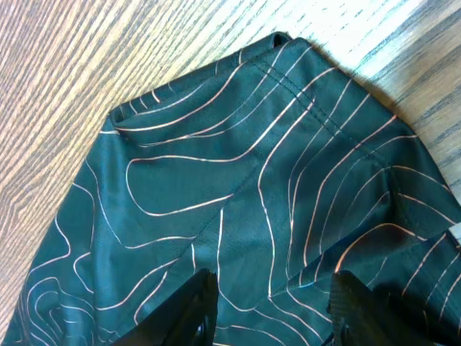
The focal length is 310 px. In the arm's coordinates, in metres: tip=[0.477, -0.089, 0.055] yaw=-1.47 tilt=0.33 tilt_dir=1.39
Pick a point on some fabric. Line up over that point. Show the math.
Fabric: at (257, 178)
Going straight down, the gripper lands at: (310, 208)
Offset right in the picture ≈ -0.026 m
Offset up in the picture ≈ 0.012 m
Picture right, in the arm's axes = (cos(yaw), sin(yaw)) = (cos(-1.47), sin(-1.47)) = (0.101, -0.995)
Picture up, in the arm's axes = (-sin(yaw), cos(yaw)) = (0.995, 0.101)
Move = offset right * picture right + offset up * picture up = -0.026 * (0.101, -0.995) + 0.012 * (0.995, 0.101) = (0.009, 0.027) m
Goal = tip + move = (0.477, -0.089) + (0.009, 0.027) = (0.486, -0.062) m
Distance to move = sqrt(0.009^2 + 0.027^2) = 0.028 m
Lined up to begin with (within 0.02 m)? 0.028 >= 0.02, so no
